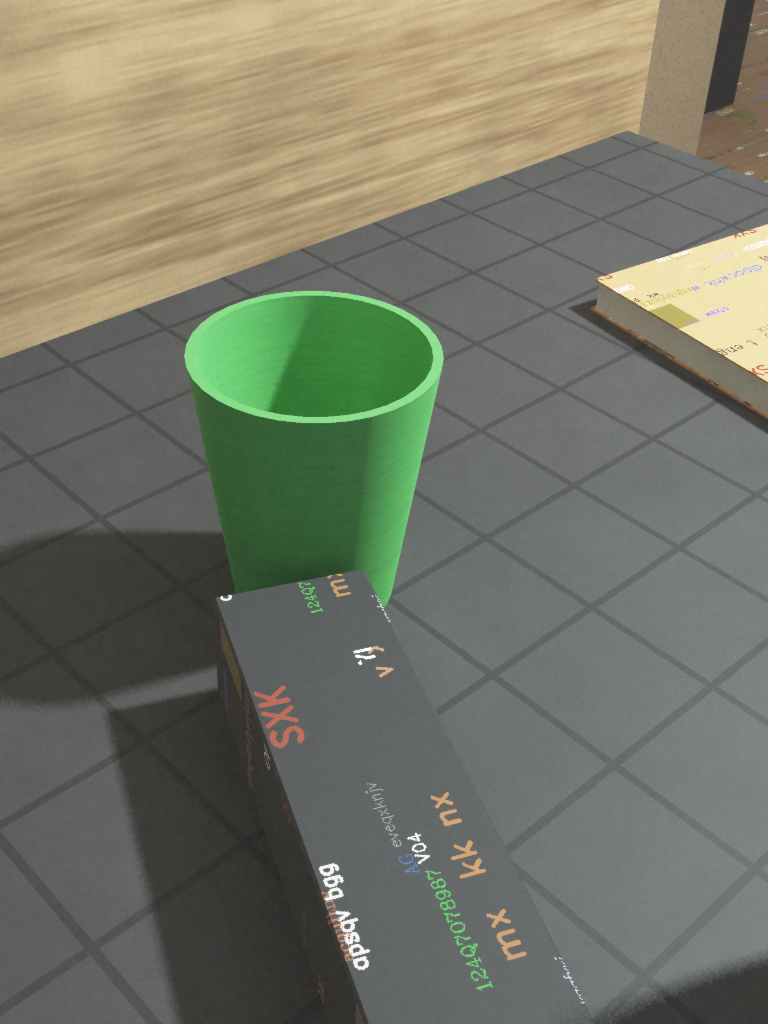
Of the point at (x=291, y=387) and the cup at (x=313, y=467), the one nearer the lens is the cup at (x=313, y=467).
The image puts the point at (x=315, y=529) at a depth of 37 centimeters.
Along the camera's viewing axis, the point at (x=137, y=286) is 57 centimeters out.
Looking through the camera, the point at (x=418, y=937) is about 28 centimeters away.
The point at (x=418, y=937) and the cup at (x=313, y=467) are 13 centimeters apart.
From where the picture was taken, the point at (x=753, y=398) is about 52 centimeters away.
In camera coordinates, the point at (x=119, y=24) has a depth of 50 centimeters.
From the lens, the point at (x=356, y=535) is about 38 centimeters away.
